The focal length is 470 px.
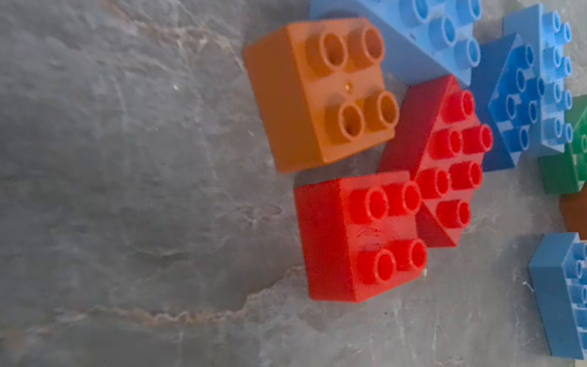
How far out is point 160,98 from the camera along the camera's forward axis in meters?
0.114

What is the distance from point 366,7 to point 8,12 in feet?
0.272

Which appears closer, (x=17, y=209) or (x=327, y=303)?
(x=17, y=209)

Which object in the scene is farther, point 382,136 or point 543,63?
point 543,63

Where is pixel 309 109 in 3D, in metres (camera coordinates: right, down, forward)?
(0.005, -0.016, 0.118)

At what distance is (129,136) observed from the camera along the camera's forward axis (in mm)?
109

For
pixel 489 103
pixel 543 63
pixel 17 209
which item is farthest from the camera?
pixel 543 63

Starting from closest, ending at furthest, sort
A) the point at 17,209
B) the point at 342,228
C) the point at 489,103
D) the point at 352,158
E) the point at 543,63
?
1. the point at 17,209
2. the point at 342,228
3. the point at 352,158
4. the point at 489,103
5. the point at 543,63

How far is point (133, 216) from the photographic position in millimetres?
107

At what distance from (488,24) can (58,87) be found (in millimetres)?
197

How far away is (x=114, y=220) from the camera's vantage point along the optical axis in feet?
0.342

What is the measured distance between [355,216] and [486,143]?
0.077m

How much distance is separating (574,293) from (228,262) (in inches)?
8.09

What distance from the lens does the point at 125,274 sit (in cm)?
10.4

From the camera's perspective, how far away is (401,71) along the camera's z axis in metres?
0.169

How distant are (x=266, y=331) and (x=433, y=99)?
0.094m

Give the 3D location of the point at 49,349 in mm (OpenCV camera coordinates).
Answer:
(-46, 30, 93)

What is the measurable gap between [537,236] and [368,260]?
0.177 m

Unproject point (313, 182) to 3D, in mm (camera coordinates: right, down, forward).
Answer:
(7, 0, 141)

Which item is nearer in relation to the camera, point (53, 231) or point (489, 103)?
point (53, 231)

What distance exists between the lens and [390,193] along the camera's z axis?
0.436ft

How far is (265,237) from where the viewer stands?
0.128 meters

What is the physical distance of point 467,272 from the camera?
195 mm
